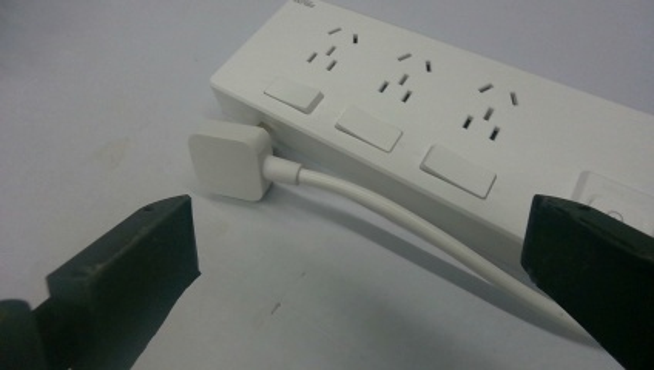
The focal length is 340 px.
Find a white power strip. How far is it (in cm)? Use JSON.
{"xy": [431, 108], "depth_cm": 15.9}
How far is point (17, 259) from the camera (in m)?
0.170
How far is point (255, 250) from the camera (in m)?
0.161
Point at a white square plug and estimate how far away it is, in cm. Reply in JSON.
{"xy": [230, 159], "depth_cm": 15.3}
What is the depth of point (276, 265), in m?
0.157
